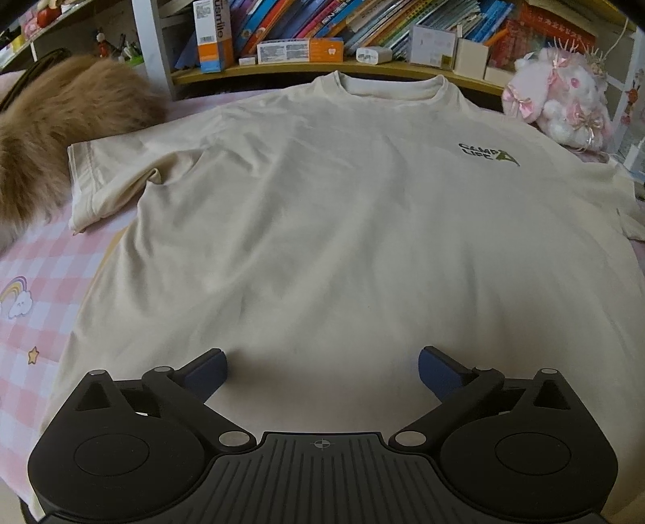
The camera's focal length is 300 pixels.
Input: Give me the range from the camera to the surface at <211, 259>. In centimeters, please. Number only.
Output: 19.7
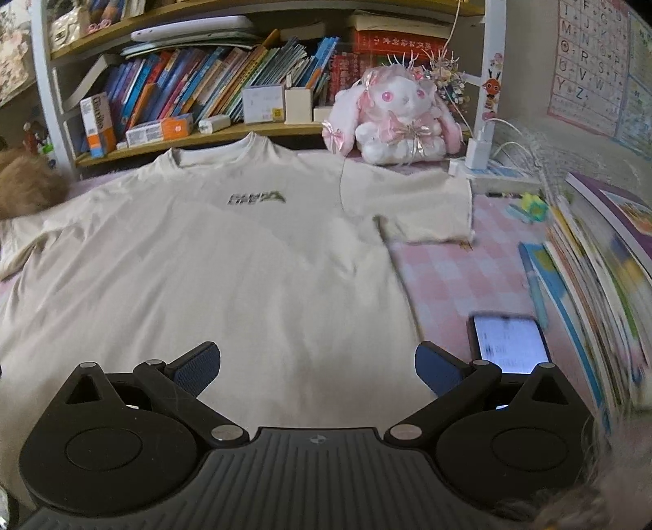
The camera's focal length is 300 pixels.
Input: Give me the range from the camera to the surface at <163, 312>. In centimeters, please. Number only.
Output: 25.4
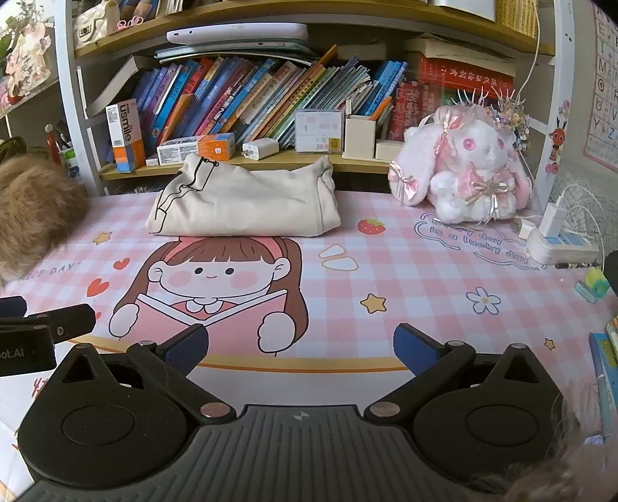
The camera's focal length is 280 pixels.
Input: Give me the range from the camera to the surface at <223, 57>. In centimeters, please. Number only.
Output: 42.9
